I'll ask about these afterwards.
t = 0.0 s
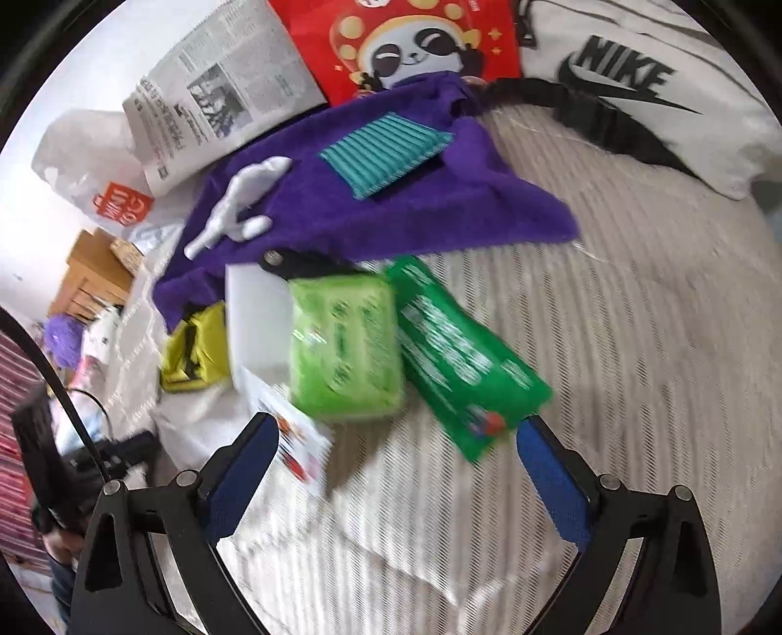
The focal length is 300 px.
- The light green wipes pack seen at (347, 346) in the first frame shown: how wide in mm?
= 55
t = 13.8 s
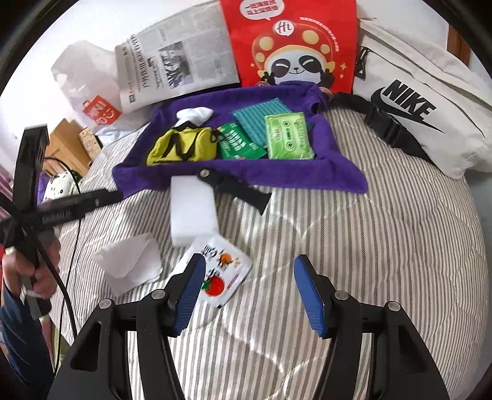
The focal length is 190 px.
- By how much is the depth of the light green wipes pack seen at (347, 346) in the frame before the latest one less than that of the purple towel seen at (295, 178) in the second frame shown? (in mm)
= 76
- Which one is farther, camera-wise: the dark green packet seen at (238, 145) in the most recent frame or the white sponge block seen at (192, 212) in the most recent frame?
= dark green packet
